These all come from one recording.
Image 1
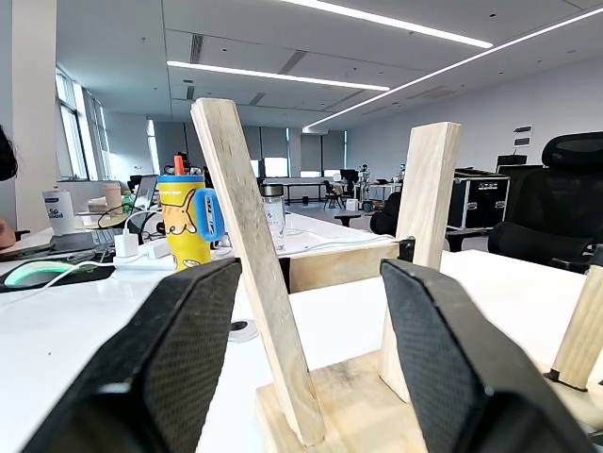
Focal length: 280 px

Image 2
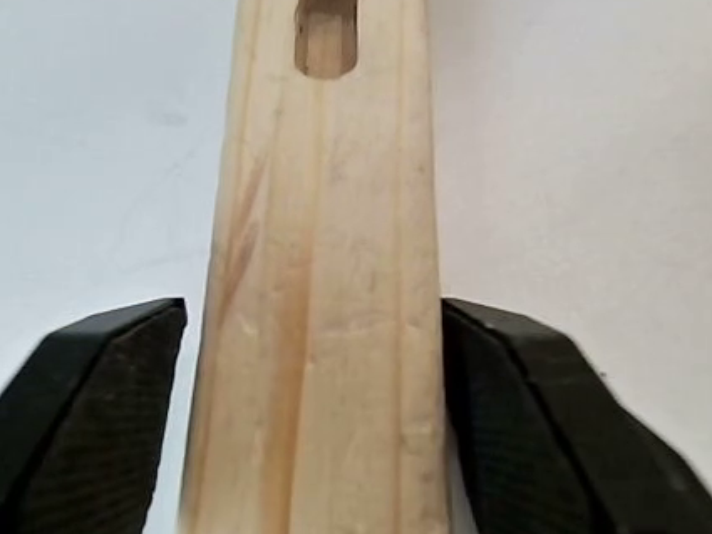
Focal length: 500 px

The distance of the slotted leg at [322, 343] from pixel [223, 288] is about 1.9 centimeters.
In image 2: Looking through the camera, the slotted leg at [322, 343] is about 7.9 centimeters away.
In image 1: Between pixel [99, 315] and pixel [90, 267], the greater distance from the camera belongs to pixel [90, 267].
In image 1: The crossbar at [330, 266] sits 19.7 centimeters from the camera.
